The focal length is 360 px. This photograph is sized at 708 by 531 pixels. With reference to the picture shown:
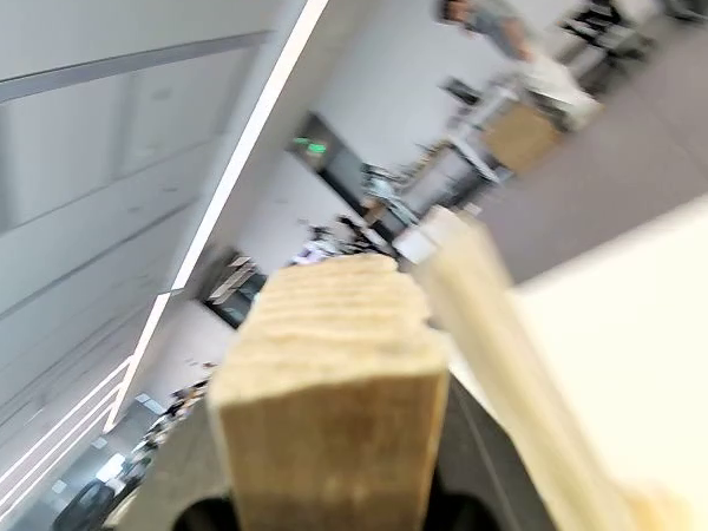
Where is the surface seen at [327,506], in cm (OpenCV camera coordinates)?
(-0.4, 3.9, 5.5)

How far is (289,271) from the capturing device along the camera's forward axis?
9.0 cm

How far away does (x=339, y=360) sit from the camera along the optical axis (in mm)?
53

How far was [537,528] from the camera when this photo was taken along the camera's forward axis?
2.06 inches

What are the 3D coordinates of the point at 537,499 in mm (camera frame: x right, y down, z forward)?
(30, 38, 56)

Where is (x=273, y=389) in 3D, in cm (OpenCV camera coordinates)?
(-1.2, 1.8, 5.1)

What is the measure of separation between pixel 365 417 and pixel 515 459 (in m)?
0.031

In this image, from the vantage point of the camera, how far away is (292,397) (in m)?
0.050

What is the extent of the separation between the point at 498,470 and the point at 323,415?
0.106 ft

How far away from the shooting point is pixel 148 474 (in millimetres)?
60

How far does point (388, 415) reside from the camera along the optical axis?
0.169 ft

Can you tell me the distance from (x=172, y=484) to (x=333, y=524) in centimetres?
2.8

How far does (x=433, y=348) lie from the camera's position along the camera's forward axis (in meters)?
0.055

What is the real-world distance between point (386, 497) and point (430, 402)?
18 mm

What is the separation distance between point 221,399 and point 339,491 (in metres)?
0.024

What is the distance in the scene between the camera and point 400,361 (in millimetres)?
52

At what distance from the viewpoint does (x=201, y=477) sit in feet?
0.189
